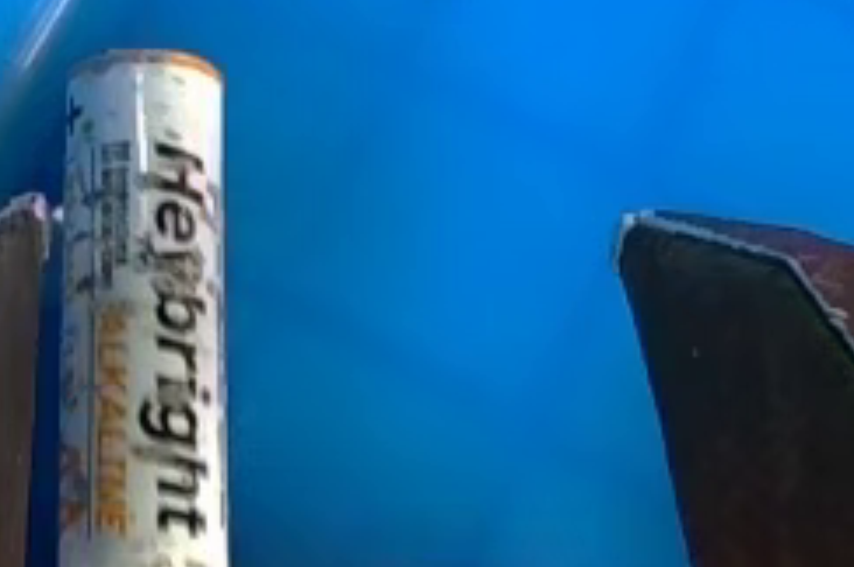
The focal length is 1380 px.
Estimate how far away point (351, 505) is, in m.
0.12
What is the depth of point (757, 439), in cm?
8.3
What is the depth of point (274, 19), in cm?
14.0
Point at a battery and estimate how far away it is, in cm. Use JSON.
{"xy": [145, 323], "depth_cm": 12.2}
